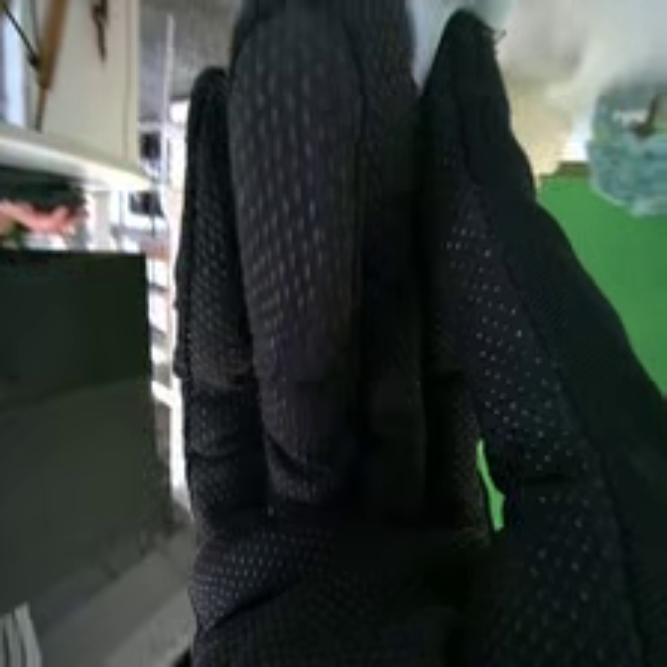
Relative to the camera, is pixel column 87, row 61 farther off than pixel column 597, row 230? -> yep
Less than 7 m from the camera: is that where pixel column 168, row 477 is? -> yep
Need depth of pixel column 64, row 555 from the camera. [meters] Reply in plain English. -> 0.63 m or so.
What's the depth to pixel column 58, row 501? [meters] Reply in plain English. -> Roughly 0.62 m.
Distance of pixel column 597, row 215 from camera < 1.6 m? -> yep
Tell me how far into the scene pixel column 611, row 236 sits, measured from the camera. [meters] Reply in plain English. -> 0.95 m from the camera.
